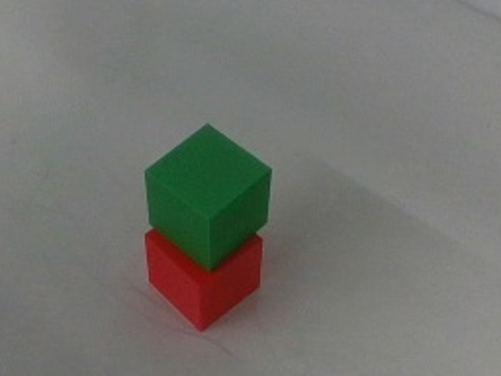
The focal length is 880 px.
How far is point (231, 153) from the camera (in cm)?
48.2
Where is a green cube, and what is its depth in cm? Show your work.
Position in the image: (206, 179)
Edge pixels: (166, 236), (249, 152)
Size in the image = sqrt((249 - 166)^2 + (236 - 152)^2) = 118 px
Actual size: about 6.9 cm
Distance = focal length * actual size / size in the image = 880 * 6.9 / 118 = 51.5 cm
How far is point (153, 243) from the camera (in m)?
0.518
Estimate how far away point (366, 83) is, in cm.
67.7
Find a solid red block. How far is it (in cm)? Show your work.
Position in the image: (202, 292)
Edge pixels: (149, 278), (258, 284)
Size in the image = sqrt((258 - 149)^2 + (284 - 278)^2) = 109 px
Actual size: about 6.7 cm
Distance = focal length * actual size / size in the image = 880 * 6.7 / 109 = 54.1 cm
